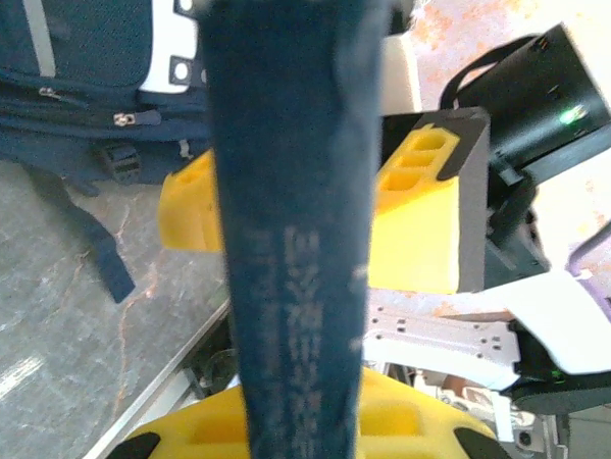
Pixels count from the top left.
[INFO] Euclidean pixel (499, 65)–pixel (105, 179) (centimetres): 30.0
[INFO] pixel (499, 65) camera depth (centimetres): 21.4
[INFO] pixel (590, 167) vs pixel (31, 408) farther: pixel (590, 167)
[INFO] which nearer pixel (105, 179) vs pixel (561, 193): pixel (105, 179)
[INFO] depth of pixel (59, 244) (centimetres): 31.9
